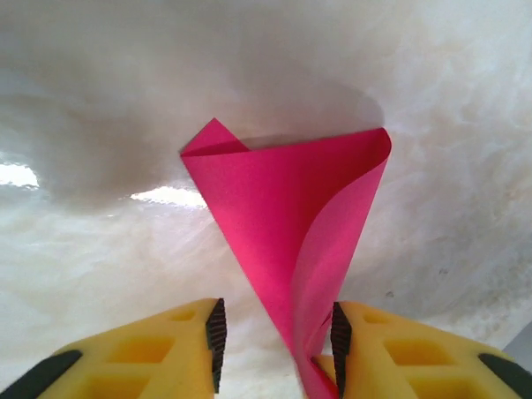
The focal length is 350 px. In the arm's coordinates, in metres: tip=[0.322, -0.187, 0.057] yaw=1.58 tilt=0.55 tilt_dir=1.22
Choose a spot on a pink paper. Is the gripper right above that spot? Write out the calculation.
Pink paper: pixel (288, 205)
Going straight down, the gripper lands at: (222, 228)
Error right in the picture ~ 0.024 m
Error up in the picture ~ 0.004 m
Picture right, in the arm's axes = (cos(yaw), sin(yaw)) = (cos(1.58), sin(1.58)) = (-0.009, 1.000)
Picture up, in the arm's axes = (-sin(yaw), cos(yaw)) = (-1.000, -0.009)
Move = error right * picture right + error up * picture up = 0.024 * (-0.009, 1.000) + 0.004 * (-1.000, -0.009) = (-0.004, 0.024) m
Target = tip + move = (0.322, -0.187) + (-0.004, 0.024) = (0.318, -0.163) m
Distance to move = sqrt((-0.004)**2 + 0.024**2) = 0.024 m
Lined up (within 0.02 m)? 0.024 >= 0.02, so no
